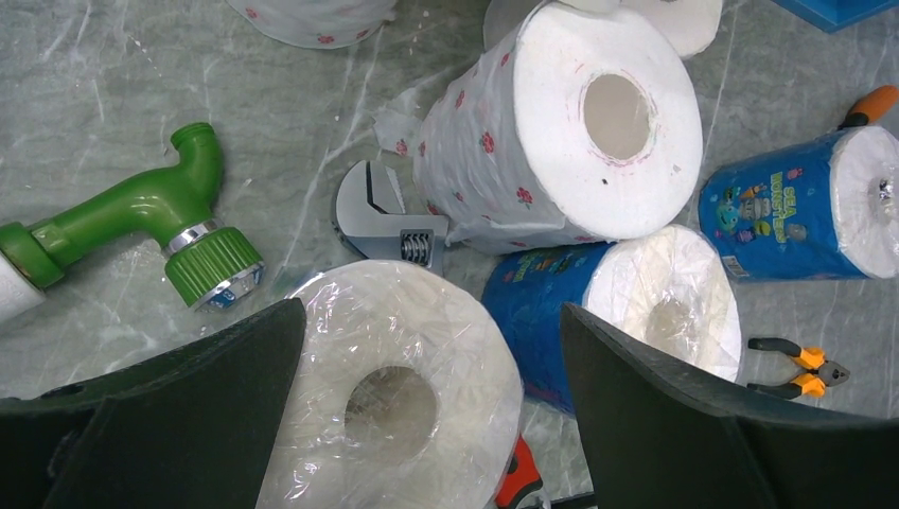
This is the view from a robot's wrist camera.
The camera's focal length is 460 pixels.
Seen from the wrist camera, the green pipe fitting seen at [138, 212] is offset from the fingertips by 13 cm left.
The remaining forward travel before the fingers are even with the green pipe fitting seen at [138, 212] is 6 cm.
Measured at the fingertips, my distance to the plastic-wrapped roll seen at [392, 392] is 4 cm.
